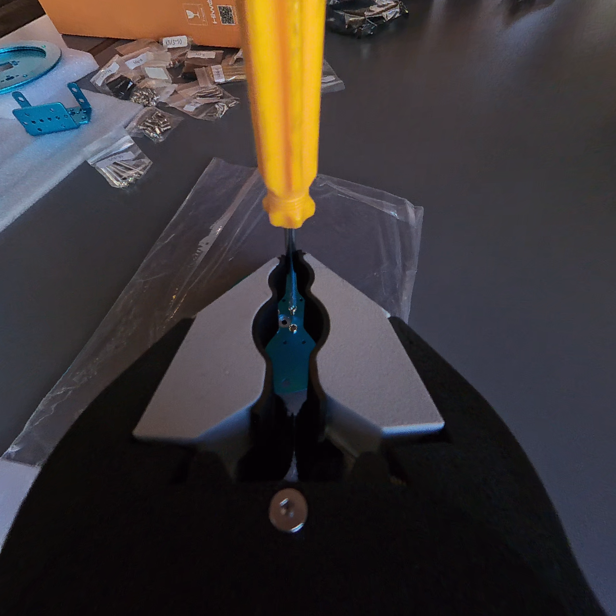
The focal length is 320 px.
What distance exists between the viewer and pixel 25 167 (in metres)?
0.255

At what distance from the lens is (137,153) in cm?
25.8

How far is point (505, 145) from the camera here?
0.247 m

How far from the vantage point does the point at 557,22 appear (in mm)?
333

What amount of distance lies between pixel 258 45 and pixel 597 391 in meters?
0.204

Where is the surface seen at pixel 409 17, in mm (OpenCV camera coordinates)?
(117, -338, 353)

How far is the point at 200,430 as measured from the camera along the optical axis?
0.216 feet

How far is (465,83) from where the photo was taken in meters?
0.289

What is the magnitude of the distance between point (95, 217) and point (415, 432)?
0.261 metres

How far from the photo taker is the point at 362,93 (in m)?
0.289

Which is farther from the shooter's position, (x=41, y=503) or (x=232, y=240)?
(x=232, y=240)

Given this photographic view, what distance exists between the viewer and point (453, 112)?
0.885 ft

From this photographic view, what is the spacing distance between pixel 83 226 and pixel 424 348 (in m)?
0.253

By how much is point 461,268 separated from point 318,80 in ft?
0.496

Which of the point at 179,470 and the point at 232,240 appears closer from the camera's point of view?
the point at 179,470

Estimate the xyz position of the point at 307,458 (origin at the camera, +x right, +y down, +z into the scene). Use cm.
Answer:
(-0.1, 6.9, 15.4)

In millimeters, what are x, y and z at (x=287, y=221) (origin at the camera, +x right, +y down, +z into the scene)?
(-7, -30, 108)

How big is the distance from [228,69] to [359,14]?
0.155 metres

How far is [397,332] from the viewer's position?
92 millimetres

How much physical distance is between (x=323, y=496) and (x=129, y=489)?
34mm
